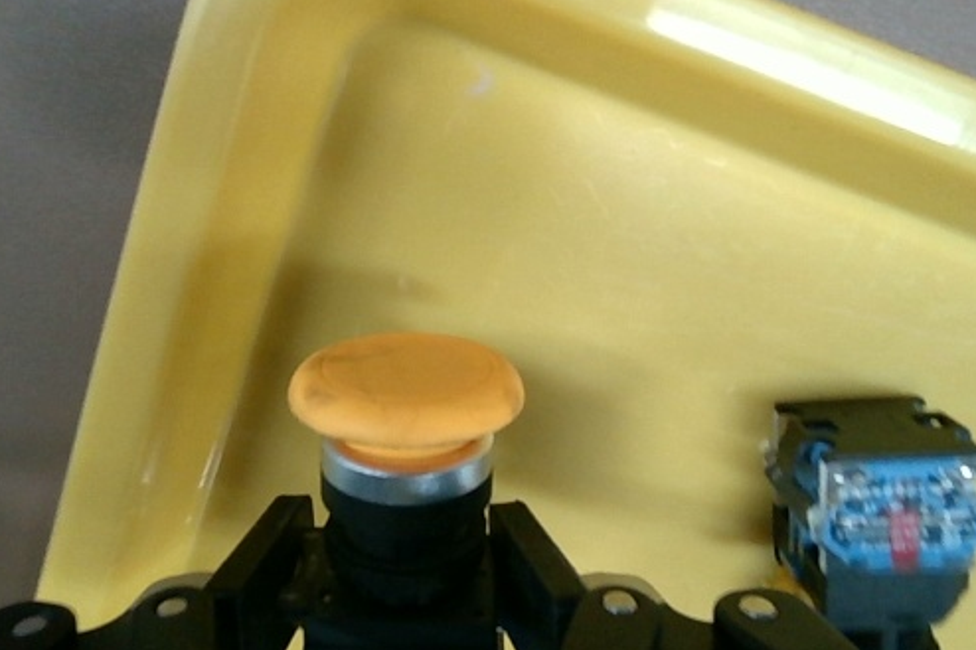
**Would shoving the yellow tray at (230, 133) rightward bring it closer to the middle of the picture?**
yes

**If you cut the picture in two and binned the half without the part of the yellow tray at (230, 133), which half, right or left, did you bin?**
right

